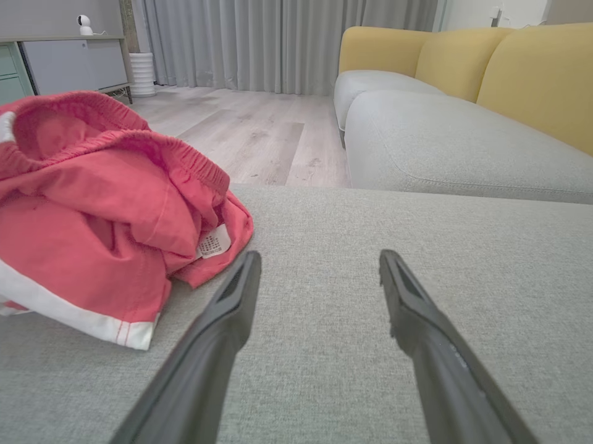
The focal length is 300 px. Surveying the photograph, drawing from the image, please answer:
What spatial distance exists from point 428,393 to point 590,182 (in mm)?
736

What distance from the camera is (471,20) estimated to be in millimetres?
2192

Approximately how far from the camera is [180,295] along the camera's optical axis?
0.218m

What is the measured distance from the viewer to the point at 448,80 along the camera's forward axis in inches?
67.76

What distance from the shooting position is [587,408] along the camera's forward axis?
5.55 inches

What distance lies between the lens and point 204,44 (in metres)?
3.348

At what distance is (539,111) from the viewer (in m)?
0.966

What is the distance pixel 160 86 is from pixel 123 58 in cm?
113.4

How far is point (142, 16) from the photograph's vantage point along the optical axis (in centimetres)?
319.0

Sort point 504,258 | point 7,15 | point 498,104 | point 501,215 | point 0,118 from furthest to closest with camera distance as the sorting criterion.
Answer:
point 7,15 → point 498,104 → point 501,215 → point 504,258 → point 0,118

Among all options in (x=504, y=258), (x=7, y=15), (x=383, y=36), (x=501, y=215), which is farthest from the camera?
(x=383, y=36)

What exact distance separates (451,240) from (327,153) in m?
1.462

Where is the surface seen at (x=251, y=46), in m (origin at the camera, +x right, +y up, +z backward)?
(-0.475, 1.872, -3.317)

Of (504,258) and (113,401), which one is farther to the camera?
(504,258)

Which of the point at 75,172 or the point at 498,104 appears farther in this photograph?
the point at 498,104

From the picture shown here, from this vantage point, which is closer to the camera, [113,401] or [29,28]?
[113,401]

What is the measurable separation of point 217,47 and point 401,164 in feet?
11.232

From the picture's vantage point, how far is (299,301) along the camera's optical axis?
0.210 meters

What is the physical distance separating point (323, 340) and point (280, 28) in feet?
12.080

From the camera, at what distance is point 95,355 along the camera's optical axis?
7.05 inches

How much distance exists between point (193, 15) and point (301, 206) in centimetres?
372.8

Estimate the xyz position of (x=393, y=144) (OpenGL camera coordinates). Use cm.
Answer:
(23.0, 18.2, -70.5)

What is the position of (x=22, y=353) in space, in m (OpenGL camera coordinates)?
(-0.164, -0.079, -0.182)
